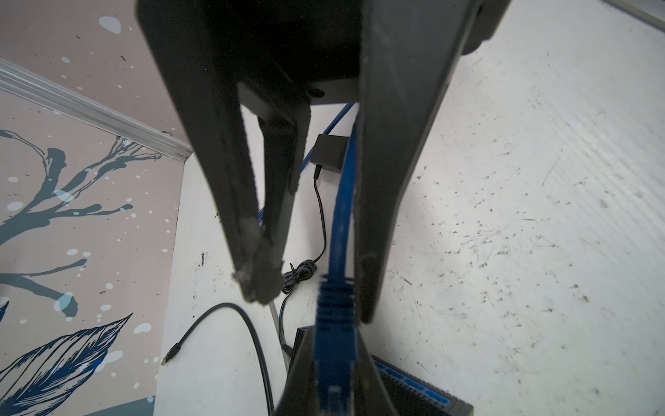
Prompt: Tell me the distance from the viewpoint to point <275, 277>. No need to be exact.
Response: 3 inches.

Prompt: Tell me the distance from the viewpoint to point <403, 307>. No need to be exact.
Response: 8 inches.

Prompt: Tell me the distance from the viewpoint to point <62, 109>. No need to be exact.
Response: 21 inches.

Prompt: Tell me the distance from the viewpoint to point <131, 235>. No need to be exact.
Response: 21 inches.

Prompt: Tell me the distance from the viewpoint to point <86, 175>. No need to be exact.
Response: 21 inches.

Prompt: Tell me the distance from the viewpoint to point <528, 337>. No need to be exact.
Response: 6 inches.

